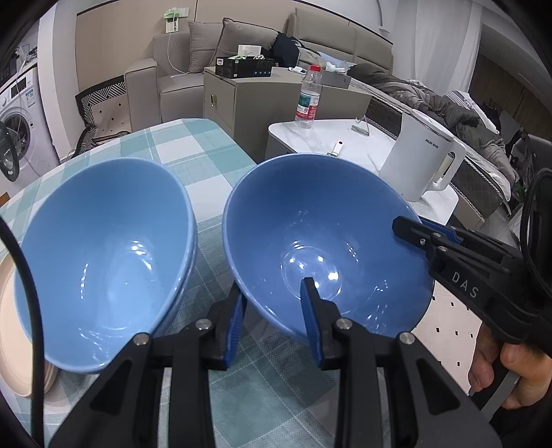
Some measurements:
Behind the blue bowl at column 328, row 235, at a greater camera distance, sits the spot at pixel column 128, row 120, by 111.9 cm.
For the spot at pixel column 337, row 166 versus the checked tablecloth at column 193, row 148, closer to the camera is the spot at pixel column 337, row 166.
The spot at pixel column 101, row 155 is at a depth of 30.8 cm.
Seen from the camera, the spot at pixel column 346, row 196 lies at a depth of 20.4 cm.
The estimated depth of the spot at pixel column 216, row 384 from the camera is 13.8 cm.
